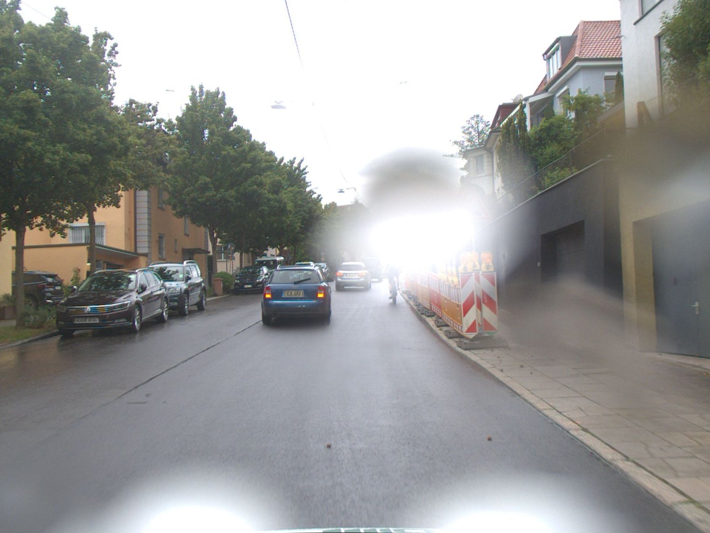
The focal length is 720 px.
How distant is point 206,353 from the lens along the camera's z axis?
12.2 meters

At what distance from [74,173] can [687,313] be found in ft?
50.5

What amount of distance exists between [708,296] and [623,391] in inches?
132

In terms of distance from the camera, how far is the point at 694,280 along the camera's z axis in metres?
11.0

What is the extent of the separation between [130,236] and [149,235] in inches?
39.1

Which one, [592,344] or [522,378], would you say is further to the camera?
[592,344]

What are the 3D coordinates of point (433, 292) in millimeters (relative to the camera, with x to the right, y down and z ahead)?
(2099, 668, 19302)

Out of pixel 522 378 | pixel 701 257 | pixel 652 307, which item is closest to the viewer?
pixel 522 378

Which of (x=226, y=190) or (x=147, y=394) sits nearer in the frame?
(x=147, y=394)

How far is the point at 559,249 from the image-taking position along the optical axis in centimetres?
1643

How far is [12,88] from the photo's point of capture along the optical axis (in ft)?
53.0

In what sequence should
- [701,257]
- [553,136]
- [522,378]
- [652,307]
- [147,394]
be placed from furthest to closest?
[553,136] > [652,307] > [701,257] > [522,378] > [147,394]

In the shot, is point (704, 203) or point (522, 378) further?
point (704, 203)

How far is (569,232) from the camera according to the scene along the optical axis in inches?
619

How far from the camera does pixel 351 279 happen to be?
37674 millimetres

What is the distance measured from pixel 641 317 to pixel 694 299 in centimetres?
127

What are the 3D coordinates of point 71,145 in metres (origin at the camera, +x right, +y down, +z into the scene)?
(-7.09, -2.88, 17.80)

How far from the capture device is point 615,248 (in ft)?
40.5

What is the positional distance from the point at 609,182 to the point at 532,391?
18.6 feet

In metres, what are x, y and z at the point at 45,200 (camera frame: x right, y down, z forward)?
(-8.02, -1.63, 18.41)

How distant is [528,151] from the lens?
33180 millimetres

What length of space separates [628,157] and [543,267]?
4.94m

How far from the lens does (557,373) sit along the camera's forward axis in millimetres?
9584
